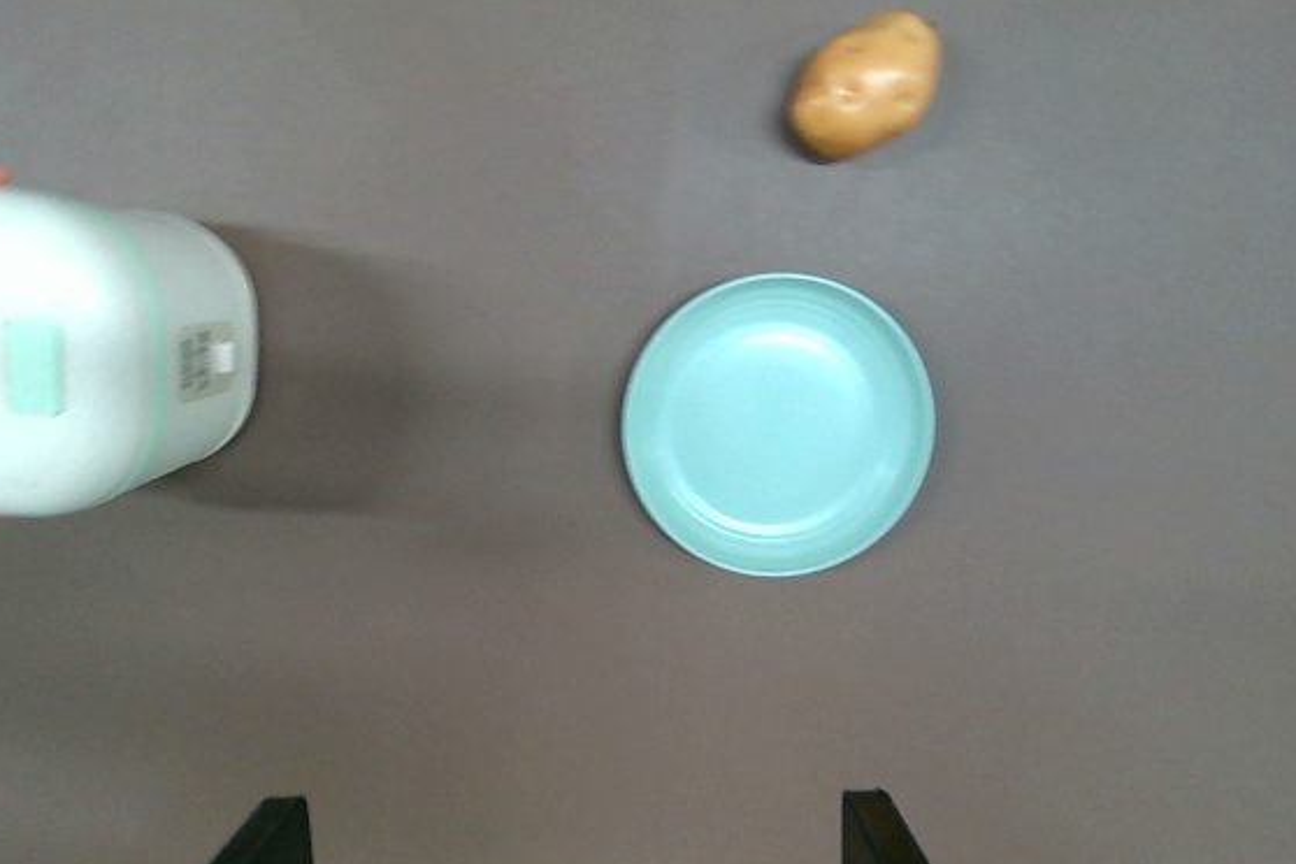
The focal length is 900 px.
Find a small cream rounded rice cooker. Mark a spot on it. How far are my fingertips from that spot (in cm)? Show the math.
Where the fingertips would meet: at (585, 782), depth ≈ 15.5 cm
Small cream rounded rice cooker: at (70, 340), depth ≈ 42.1 cm
Forward = object depth - fingertip depth = 42.1 - 15.5 = 26.6 cm
Right of the fingertips ≈ -26.1 cm
Down from the fingertips ≈ -11.7 cm
Total distance = √(forward² + right² + down²) = √(26.6² + (-26.1)² + (-11.7)²) = 39.1 cm
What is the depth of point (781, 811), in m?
0.66
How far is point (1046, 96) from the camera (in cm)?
55.0
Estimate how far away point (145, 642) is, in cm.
64.7
